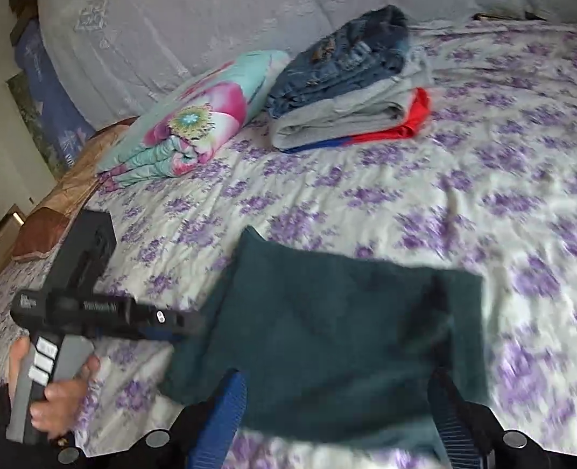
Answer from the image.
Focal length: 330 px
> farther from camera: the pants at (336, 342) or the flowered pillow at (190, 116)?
The flowered pillow.
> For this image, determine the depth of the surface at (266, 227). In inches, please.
Estimated at 16.0 in.
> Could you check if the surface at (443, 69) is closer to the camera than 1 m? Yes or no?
Yes.
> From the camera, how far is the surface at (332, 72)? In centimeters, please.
I'd say 43.0 cm.
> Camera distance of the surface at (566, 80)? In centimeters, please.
Around 39.5 cm.
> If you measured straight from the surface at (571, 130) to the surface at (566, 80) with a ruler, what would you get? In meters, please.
Estimated: 0.159 m.
